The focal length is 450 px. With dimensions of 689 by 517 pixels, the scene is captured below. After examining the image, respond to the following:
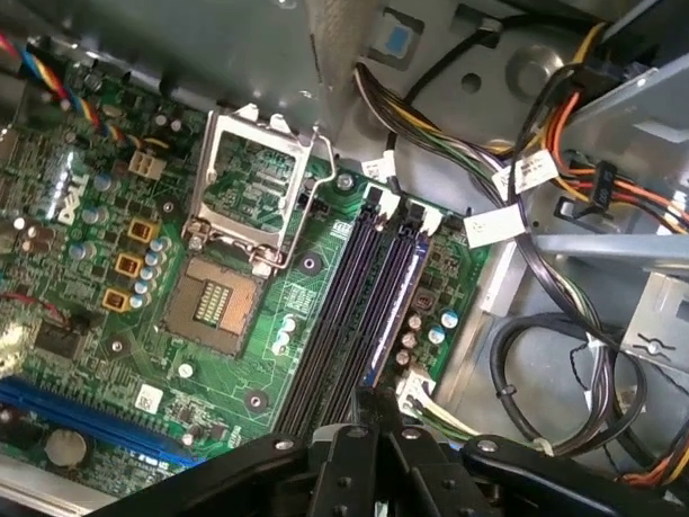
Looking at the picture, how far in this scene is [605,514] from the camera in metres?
0.08

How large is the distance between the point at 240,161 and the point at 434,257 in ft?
0.35

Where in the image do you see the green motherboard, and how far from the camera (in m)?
(253,360), 0.223 m

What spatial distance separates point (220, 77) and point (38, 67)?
0.06m

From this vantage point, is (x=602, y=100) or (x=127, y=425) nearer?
(x=602, y=100)

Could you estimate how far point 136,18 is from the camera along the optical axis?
0.460 feet

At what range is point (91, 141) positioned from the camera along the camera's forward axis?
0.714 feet

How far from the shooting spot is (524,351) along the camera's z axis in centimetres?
23.7

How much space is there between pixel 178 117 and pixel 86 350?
126mm

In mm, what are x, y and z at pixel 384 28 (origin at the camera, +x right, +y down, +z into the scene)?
(20, -116, 224)

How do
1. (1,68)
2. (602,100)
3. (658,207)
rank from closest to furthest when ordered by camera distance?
(602,100), (1,68), (658,207)

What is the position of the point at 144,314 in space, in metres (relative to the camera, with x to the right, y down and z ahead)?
(-0.100, 0.028, 0.222)

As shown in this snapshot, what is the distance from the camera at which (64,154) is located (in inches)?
8.58

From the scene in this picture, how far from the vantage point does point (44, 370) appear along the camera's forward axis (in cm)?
22.4

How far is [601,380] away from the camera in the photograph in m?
0.18

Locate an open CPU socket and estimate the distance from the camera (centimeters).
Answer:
(247,197), 21.9 centimeters

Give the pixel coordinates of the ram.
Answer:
(391,304)

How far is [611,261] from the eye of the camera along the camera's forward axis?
191mm

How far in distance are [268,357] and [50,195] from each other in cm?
13.5
